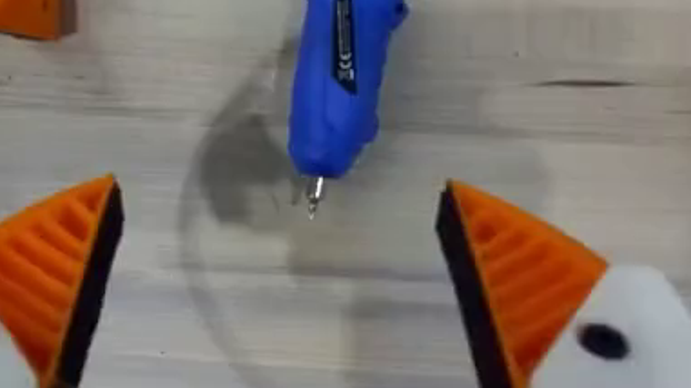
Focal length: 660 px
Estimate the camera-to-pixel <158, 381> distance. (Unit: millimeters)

403 mm

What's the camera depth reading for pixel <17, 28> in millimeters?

305 mm

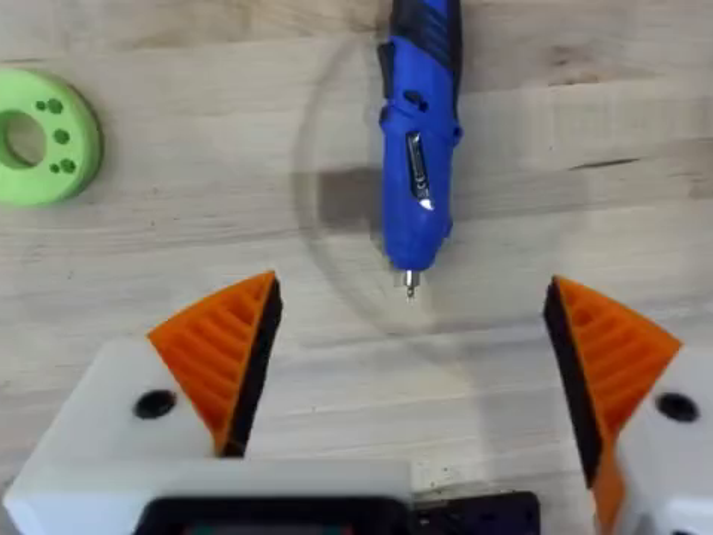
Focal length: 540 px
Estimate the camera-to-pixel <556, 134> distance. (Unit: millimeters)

381 mm

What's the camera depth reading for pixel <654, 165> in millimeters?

385 mm

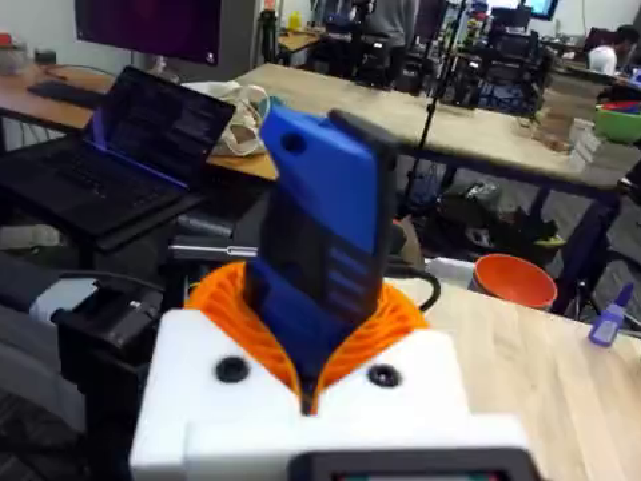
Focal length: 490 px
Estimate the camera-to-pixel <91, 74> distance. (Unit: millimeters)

1845 mm

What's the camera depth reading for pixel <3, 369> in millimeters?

388 mm

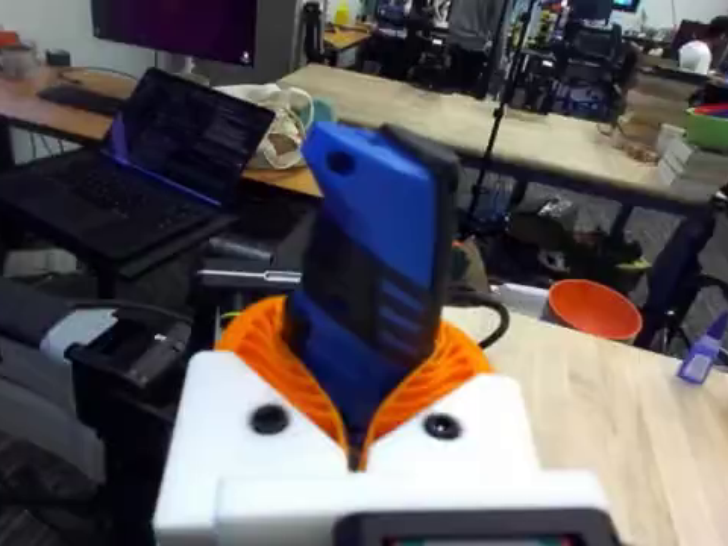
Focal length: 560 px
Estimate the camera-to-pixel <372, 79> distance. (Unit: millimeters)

2570 mm

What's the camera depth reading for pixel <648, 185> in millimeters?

1983 mm

